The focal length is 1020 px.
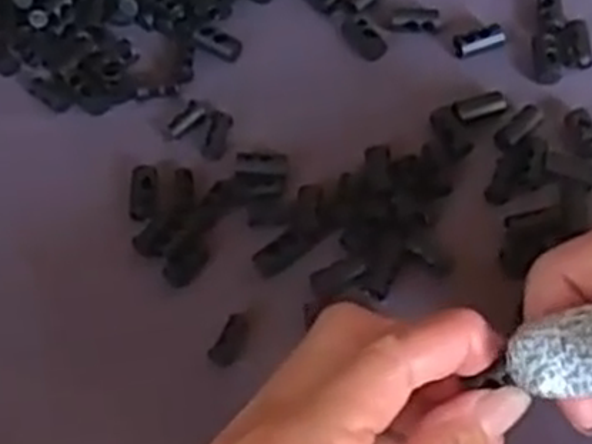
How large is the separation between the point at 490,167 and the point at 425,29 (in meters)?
0.063

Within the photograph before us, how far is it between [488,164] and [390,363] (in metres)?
0.125

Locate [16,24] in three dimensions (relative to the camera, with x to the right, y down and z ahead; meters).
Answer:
(-0.106, -0.075, 0.386)

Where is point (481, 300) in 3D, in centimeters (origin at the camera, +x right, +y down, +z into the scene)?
(6.2, 2.6, 33.8)

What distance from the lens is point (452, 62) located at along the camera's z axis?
377 millimetres

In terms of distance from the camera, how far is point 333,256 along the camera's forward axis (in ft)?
1.117

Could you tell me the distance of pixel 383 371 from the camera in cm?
25.3

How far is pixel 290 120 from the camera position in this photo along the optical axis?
368 mm

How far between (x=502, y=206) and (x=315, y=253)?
67 millimetres

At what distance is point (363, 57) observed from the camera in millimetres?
380

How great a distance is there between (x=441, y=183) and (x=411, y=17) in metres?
0.071

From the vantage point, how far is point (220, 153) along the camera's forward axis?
0.364m

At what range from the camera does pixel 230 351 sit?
0.330 meters

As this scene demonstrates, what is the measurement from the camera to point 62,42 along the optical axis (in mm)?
384

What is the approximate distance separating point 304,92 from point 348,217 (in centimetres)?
5.7

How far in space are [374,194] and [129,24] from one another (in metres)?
0.118

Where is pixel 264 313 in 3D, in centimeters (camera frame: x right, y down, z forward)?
(-1.0, 3.0, 33.5)

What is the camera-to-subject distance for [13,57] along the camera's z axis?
38.3cm
